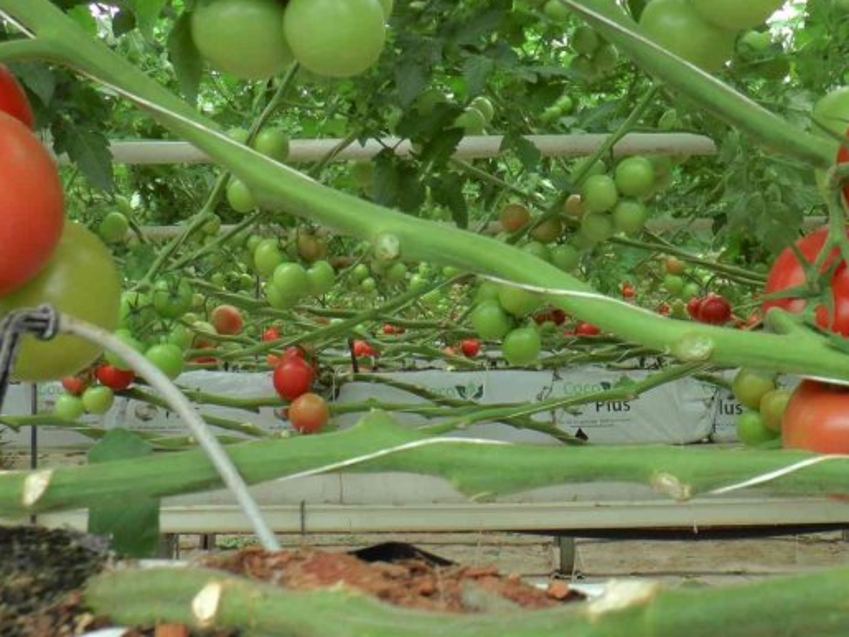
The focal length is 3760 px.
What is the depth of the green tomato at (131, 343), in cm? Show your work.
Endpoints: (130, 331), (108, 363)
Physical span ≈ 3.0 cm
Apparent span = √((130 - 108)² + (363 - 331)²) = 39 px
Distance = focal length × physical span / apparent span = 3760 × 3.0 / 39 = 289.2 cm
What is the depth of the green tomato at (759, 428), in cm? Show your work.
Endpoints: (736, 434), (779, 434)
Physical span ≈ 2.9 cm
Apparent span = 779 - 736 = 43 px
Distance = focal length × physical span / apparent span = 3760 × 2.9 / 43 = 253.6 cm
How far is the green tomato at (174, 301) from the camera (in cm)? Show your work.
Endpoints: (152, 298), (192, 298)
Physical span ≈ 3.3 cm
Apparent span = 192 - 152 = 40 px
Distance = focal length × physical span / apparent span = 3760 × 3.3 / 40 = 310.2 cm
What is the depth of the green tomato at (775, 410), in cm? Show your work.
Endpoints: (783, 388), (770, 430)
Physical span ≈ 2.6 cm
Apparent span = √((783 - 770)² + (430 - 388)²) = 44 px
Distance = focal length × physical span / apparent span = 3760 × 2.6 / 44 = 222.2 cm
